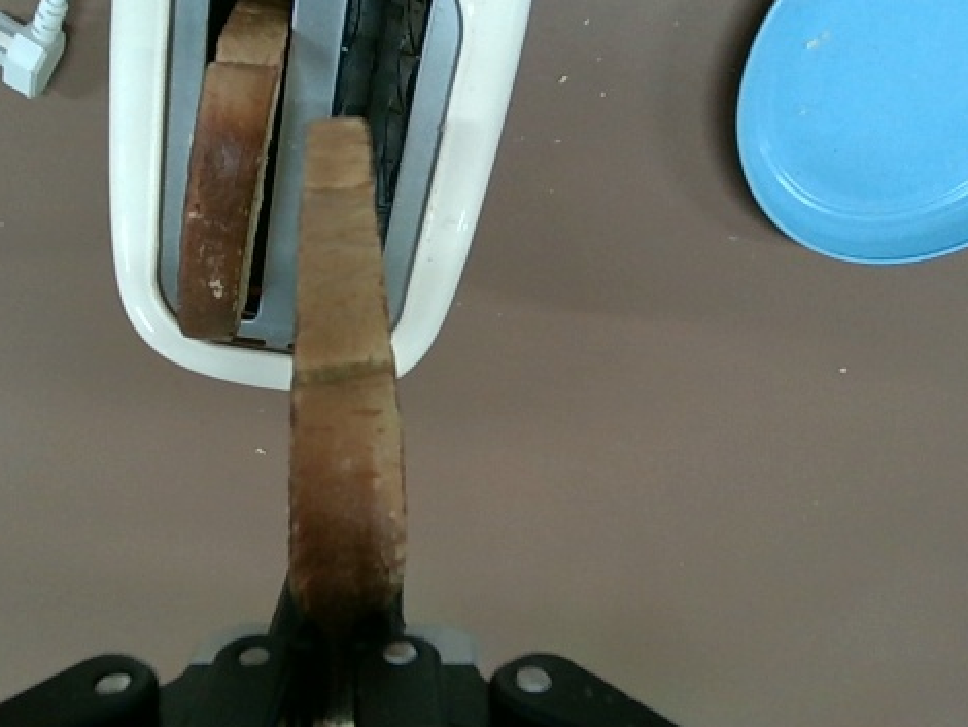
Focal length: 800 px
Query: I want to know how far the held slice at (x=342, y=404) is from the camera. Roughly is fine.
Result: approximately 5 in
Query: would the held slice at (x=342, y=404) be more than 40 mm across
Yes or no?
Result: no
